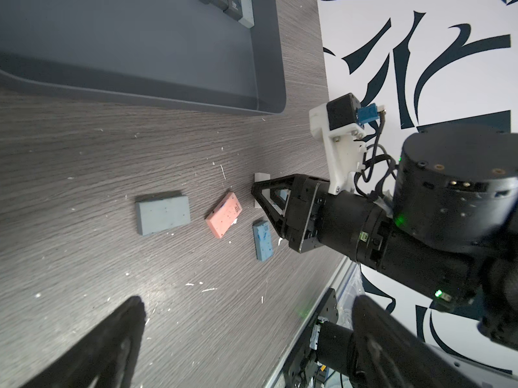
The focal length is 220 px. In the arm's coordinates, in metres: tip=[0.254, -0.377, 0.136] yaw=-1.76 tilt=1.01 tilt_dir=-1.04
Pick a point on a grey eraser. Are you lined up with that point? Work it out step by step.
Grey eraser: pixel (162, 214)
Where the gripper would land, going straight down: (128, 268)
Gap right in the picture ≈ 0.020 m
Gap up in the picture ≈ 0.039 m
Picture right, in the arm's axes = (cos(yaw), sin(yaw)) = (cos(-1.76), sin(-1.76)) = (-0.188, -0.982)
Picture up, in the arm's axes = (-sin(yaw), cos(yaw)) = (0.982, -0.188)
Move = gap right × picture right + gap up × picture up = 0.020 × (-0.188, -0.982) + 0.039 × (0.982, -0.188) = (0.035, -0.027) m
New position = tip + move = (0.254, -0.377) + (0.035, -0.027) = (0.289, -0.404) m
Length of the move = √(0.035² + (-0.027)²) = 0.044 m
Lined up (within 0.02 m)? 0.044 ≥ 0.02, so no
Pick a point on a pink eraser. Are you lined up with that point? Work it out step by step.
Pink eraser: pixel (224, 214)
Where the gripper would land, going straight down: (128, 268)
Gap right in the picture ≈ 0.093 m
Gap up in the picture ≈ 0.040 m
Picture right, in the arm's axes = (cos(yaw), sin(yaw)) = (cos(-1.76), sin(-1.76)) = (-0.188, -0.982)
Picture up, in the arm's axes = (-sin(yaw), cos(yaw)) = (0.982, -0.188)
Move = gap right × picture right + gap up × picture up = 0.093 × (-0.188, -0.982) + 0.040 × (0.982, -0.188) = (0.022, -0.099) m
New position = tip + move = (0.254, -0.377) + (0.022, -0.099) = (0.276, -0.476) m
Length of the move = √(0.022² + (-0.099)²) = 0.101 m
Lined up (within 0.02 m)? 0.101 ≥ 0.02, so no
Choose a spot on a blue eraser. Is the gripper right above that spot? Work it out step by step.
Blue eraser: pixel (261, 228)
Where the gripper would land, going straight down: (128, 268)
Gap right in the picture ≈ 0.161 m
Gap up in the picture ≈ 0.023 m
Picture right, in the arm's axes = (cos(yaw), sin(yaw)) = (cos(-1.76), sin(-1.76)) = (-0.188, -0.982)
Picture up, in the arm's axes = (-sin(yaw), cos(yaw)) = (0.982, -0.188)
Move = gap right × picture right + gap up × picture up = 0.161 × (-0.188, -0.982) + 0.023 × (0.982, -0.188) = (-0.008, -0.162) m
New position = tip + move = (0.254, -0.377) + (-0.008, -0.162) = (0.246, -0.539) m
Length of the move = √((-0.008)² + (-0.162)²) = 0.162 m
Lined up (within 0.02 m)? 0.162 ≥ 0.02, so no
